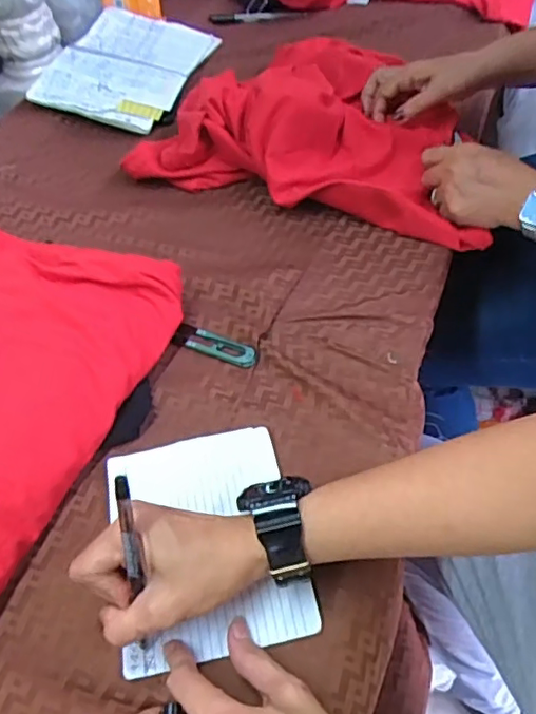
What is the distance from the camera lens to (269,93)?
0.677 meters

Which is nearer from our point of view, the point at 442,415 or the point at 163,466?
the point at 163,466

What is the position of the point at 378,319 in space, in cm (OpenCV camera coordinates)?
(10.2, -3.5, 56.0)

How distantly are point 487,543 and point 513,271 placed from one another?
0.460 meters

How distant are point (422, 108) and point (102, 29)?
52.8 cm

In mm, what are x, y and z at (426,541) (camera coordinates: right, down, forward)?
(95, 110, 360)

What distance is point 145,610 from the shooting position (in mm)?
355

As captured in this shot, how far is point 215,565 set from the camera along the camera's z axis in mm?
363

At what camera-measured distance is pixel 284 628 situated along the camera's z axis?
0.393m

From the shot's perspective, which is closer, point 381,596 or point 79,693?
point 79,693

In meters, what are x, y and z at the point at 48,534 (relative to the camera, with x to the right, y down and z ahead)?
(-0.166, 0.134, 0.453)

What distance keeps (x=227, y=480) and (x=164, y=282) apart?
0.624 ft

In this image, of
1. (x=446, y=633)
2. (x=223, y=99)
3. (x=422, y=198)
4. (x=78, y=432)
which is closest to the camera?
(x=78, y=432)

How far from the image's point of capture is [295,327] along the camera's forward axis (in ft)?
1.852

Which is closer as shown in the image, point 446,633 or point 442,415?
point 446,633

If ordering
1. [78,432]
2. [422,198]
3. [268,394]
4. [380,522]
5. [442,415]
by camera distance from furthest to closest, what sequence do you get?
[442,415] > [422,198] > [268,394] > [78,432] > [380,522]

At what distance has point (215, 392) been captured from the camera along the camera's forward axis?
20.56 inches

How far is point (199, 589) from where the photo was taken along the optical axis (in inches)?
14.20

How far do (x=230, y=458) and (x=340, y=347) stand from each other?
0.148 meters

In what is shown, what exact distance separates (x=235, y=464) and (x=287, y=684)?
163 mm

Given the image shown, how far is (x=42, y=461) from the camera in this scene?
1.464 feet

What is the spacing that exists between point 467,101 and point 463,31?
267 mm

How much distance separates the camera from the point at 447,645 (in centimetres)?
78.1
